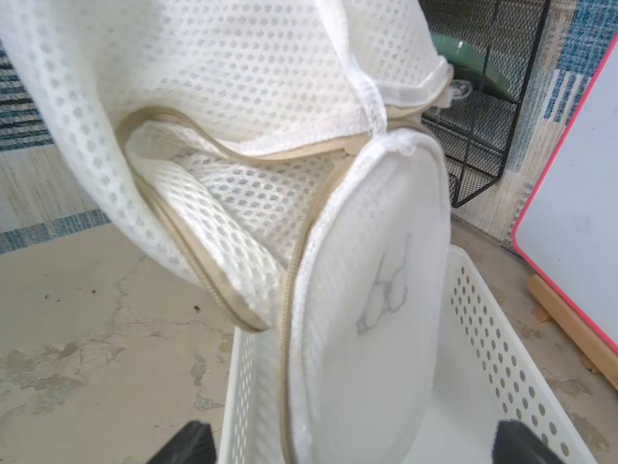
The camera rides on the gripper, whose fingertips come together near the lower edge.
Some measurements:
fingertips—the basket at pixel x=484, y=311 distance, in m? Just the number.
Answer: 0.313
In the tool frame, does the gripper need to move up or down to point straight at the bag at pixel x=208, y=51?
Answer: up
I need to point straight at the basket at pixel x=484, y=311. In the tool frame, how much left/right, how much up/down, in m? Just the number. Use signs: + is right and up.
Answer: 0.134, -0.142
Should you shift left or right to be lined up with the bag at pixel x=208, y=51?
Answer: left
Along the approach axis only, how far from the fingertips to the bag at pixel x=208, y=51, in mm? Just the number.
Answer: 90
